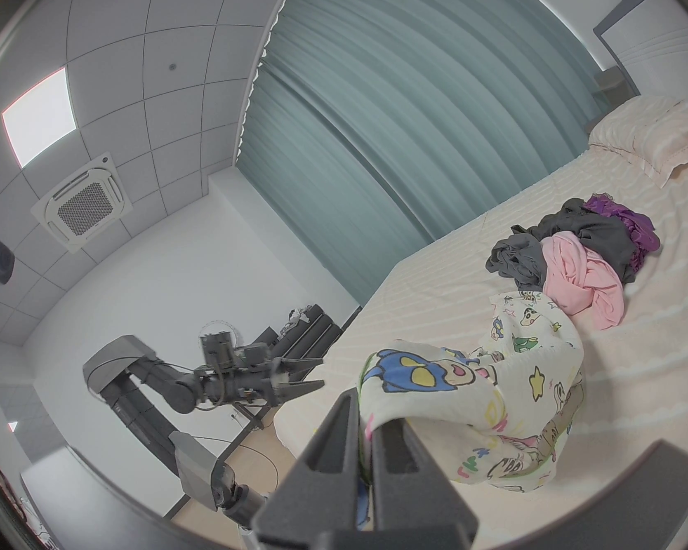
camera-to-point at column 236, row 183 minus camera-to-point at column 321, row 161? About 0.83 m
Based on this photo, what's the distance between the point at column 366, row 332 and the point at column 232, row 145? About 3.04 m
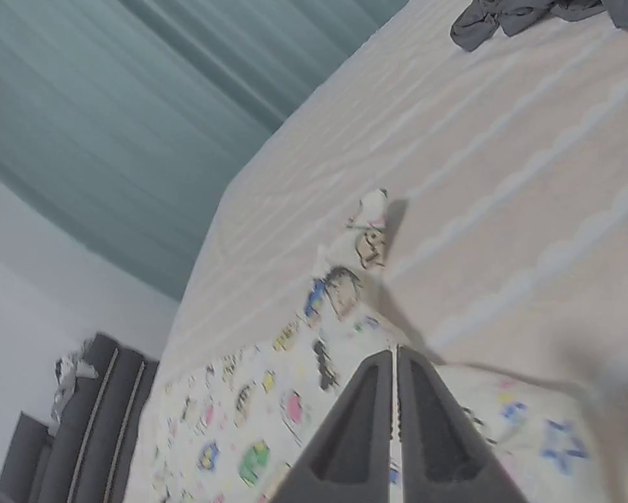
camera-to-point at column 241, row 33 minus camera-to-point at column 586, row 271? About 1.06 m
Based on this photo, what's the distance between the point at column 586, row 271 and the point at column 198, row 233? About 2.05 m
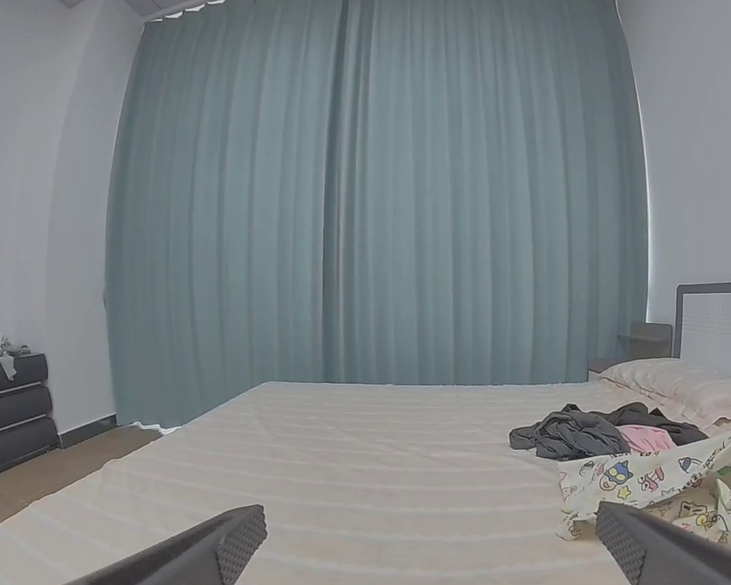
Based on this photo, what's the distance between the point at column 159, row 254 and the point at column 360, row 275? About 1.27 m
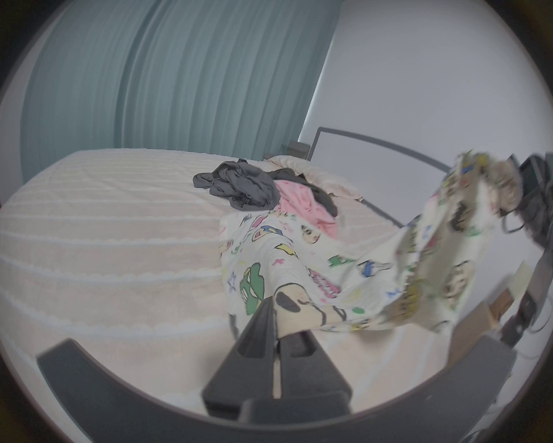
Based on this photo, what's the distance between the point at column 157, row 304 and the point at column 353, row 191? About 1.10 m
